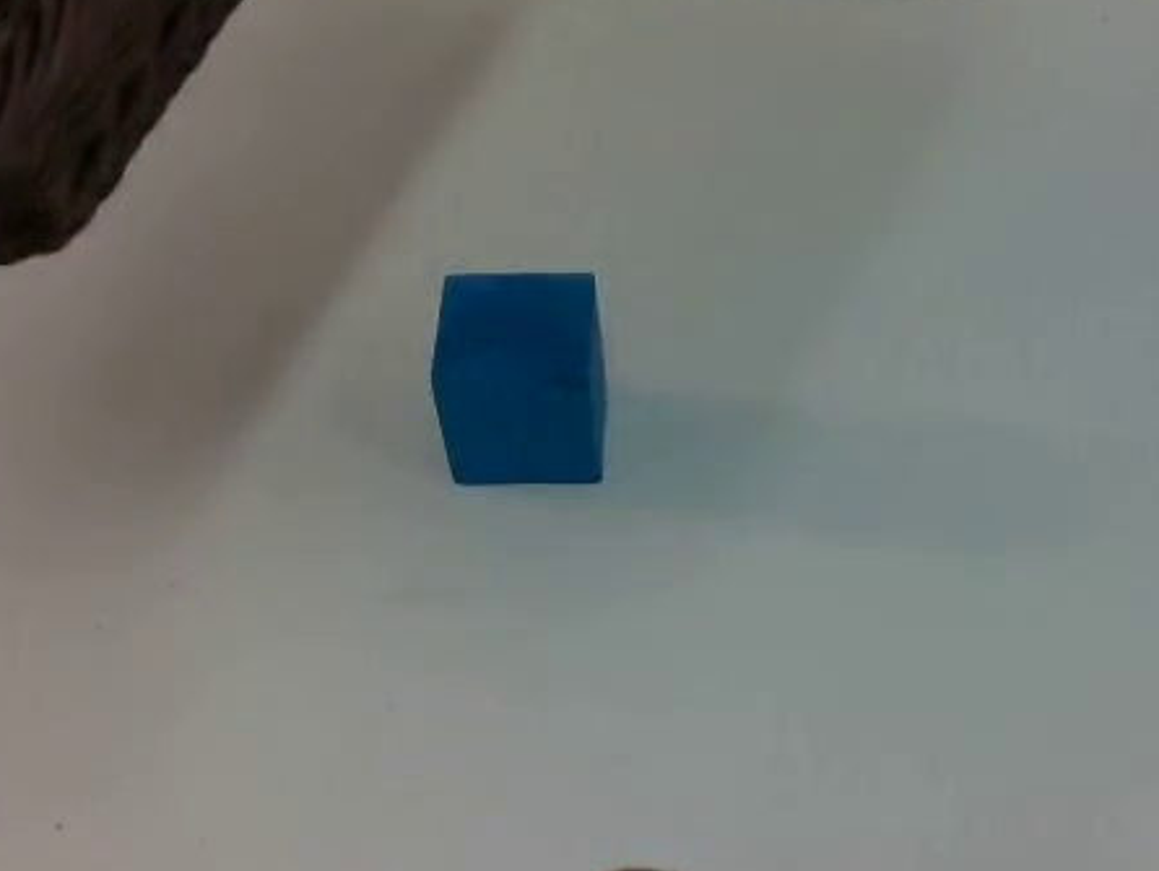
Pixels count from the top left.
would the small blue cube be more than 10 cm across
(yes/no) no
